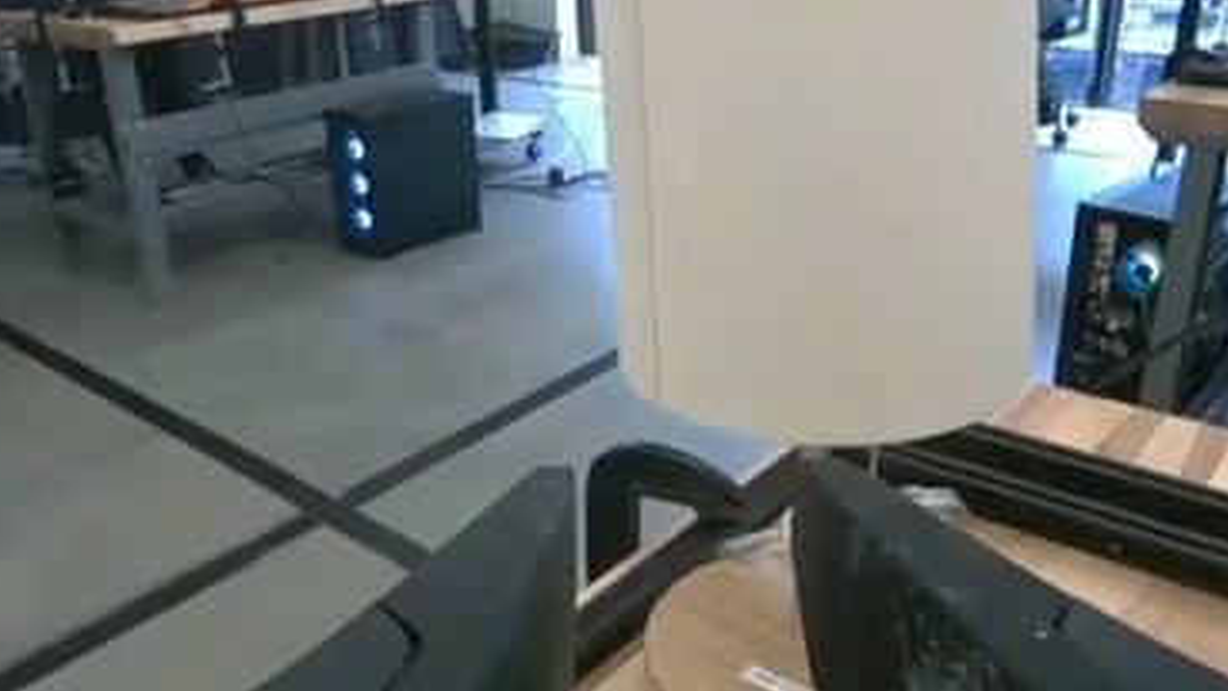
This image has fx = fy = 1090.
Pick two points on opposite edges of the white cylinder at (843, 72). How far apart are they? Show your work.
Real size ≈ 13.6 cm
Edge pixels: (605, 72), (1035, 72)
Size in the image = 1035 − 605 = 430 px
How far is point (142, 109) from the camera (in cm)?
343.5
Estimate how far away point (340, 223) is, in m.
3.762
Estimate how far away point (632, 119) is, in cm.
36.4
